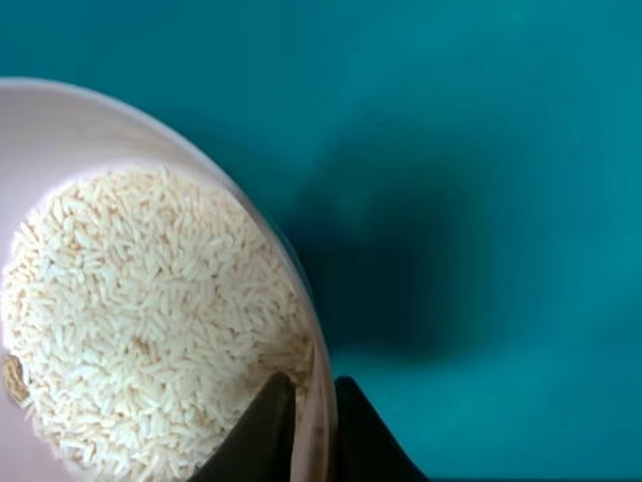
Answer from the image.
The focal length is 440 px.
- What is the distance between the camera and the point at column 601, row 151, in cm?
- 10.6 cm, roughly.
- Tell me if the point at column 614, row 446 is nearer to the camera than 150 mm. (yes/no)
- Yes
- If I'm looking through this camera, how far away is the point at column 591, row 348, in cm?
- 11.2 cm.
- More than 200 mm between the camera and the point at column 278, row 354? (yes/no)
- No
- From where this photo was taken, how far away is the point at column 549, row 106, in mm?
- Close to 107 mm.
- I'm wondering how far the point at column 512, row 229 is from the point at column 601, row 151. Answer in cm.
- I'd say 2.7 cm.
